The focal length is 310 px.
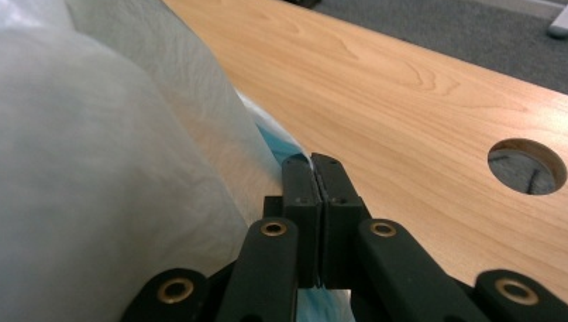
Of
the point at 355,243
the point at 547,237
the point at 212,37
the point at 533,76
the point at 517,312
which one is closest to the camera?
the point at 517,312

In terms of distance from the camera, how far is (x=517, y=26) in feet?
3.85

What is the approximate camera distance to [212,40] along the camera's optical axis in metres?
0.38

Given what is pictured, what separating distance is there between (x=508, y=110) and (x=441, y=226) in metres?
0.12

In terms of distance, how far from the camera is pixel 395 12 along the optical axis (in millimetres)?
1347

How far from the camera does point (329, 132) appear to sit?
271 millimetres

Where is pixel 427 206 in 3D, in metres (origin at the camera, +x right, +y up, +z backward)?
(0.104, -0.033, -0.221)

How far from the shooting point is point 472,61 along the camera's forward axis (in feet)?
3.64

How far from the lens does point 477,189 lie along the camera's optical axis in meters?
0.22

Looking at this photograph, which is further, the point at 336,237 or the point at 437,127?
the point at 437,127

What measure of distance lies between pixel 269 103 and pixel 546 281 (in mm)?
244

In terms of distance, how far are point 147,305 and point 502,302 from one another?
6.0 centimetres

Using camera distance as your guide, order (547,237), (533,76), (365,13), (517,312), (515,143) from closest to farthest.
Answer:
(517,312) → (547,237) → (515,143) → (533,76) → (365,13)

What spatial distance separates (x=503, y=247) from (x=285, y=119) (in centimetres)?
19.2

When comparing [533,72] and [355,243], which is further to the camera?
[533,72]

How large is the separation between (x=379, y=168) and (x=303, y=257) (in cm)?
17.9

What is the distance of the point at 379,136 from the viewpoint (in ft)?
0.85

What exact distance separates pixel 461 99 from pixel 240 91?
0.681 ft

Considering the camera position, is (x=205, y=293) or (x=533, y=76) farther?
(x=533, y=76)

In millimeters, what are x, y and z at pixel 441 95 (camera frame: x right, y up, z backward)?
(141, 59, -274)

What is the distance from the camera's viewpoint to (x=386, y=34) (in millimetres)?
1270

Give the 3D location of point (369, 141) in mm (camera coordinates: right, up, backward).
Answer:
(72, 16, -258)

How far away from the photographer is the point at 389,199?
228 mm
